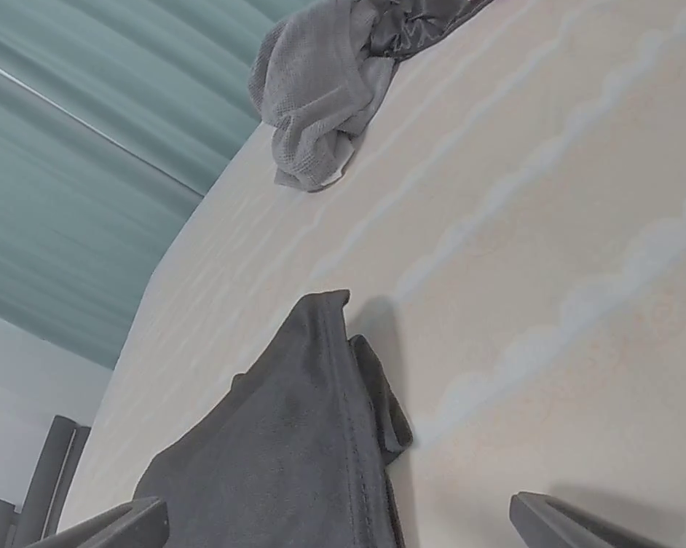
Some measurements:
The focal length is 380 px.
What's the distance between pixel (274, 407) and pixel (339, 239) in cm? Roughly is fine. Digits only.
13

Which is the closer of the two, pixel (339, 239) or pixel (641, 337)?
pixel (641, 337)

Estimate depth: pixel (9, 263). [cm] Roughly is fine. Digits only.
176

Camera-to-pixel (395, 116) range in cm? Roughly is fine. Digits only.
32

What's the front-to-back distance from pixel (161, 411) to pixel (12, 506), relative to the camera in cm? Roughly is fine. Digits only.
100

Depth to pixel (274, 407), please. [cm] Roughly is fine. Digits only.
19

